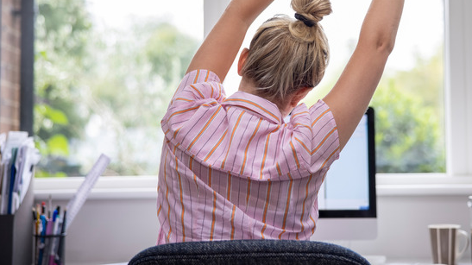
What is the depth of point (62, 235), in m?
2.00
